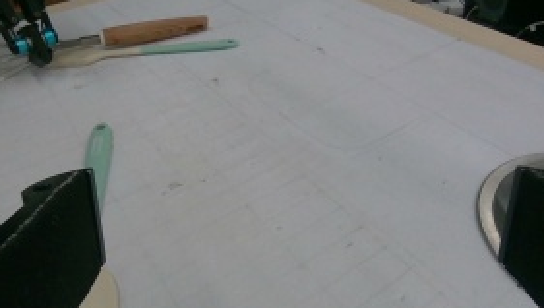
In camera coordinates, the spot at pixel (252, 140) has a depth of 334 millimeters.
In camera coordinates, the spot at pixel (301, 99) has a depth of 375 millimeters.
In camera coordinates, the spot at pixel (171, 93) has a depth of 392 millimeters.
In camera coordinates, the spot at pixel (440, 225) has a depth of 262 millimeters.
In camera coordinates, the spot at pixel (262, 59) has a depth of 438 millimeters.
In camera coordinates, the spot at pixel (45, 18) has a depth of 417 millimeters.
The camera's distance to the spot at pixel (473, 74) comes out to 397 millimeters.
